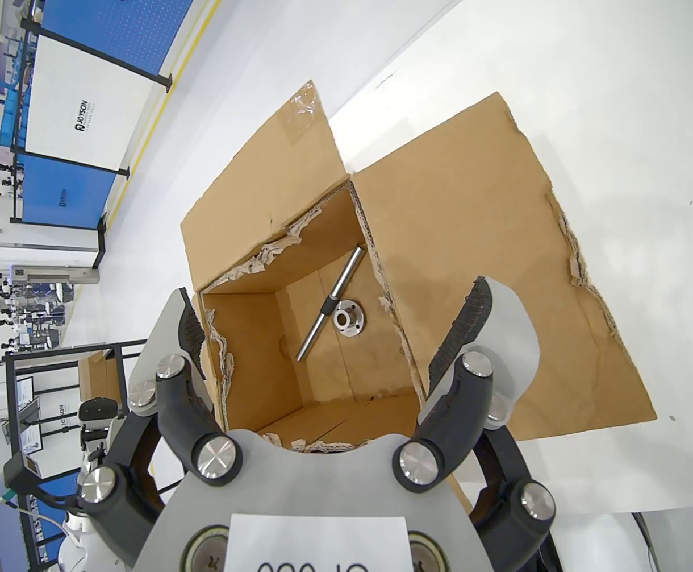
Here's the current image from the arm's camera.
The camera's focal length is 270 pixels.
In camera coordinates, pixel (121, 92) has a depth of seven feet.
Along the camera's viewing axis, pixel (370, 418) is one foot out.
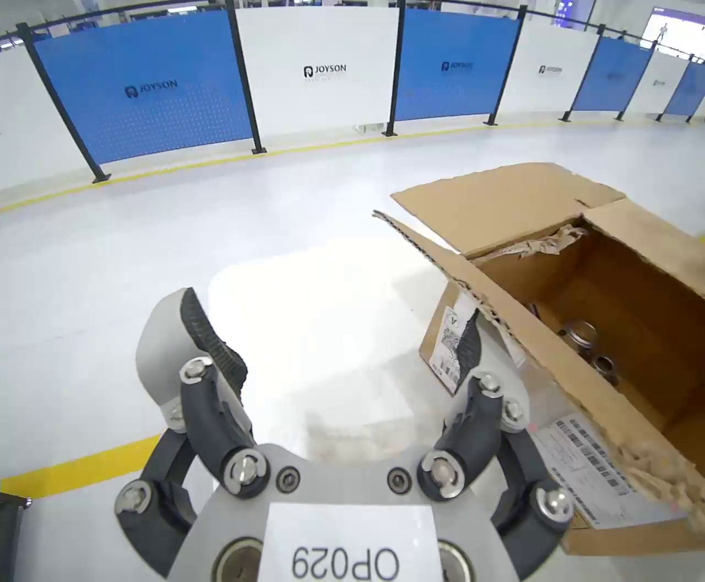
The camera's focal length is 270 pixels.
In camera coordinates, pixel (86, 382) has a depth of three feet.
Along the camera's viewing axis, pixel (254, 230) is five feet out.
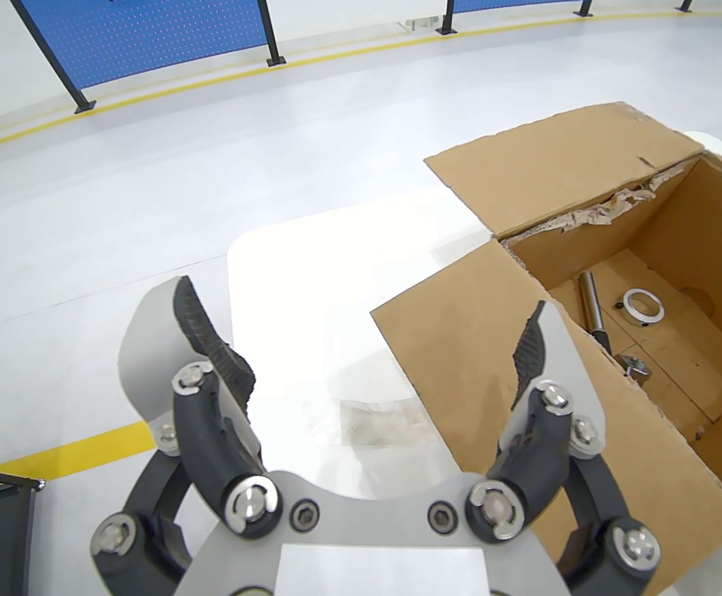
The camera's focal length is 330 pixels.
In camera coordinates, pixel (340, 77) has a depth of seven feet.
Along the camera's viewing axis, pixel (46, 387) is four feet out.
